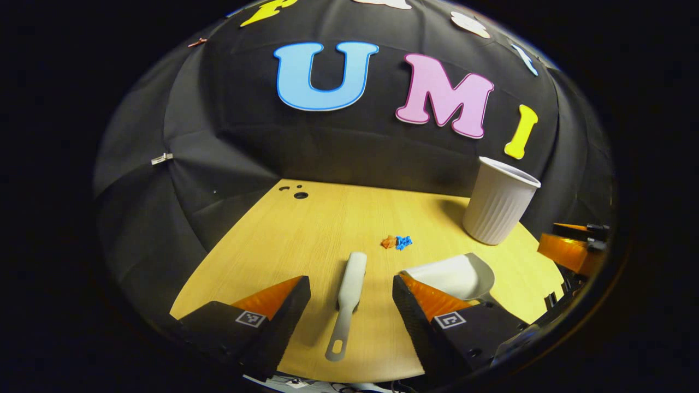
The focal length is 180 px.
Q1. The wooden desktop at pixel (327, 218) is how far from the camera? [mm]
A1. About 508 mm

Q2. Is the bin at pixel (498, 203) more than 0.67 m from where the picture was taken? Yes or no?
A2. No

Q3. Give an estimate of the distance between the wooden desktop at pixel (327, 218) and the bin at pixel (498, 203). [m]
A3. About 0.497 m

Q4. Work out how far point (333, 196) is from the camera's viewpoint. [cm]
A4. About 62.9 cm

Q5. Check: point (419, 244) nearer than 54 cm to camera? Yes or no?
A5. Yes

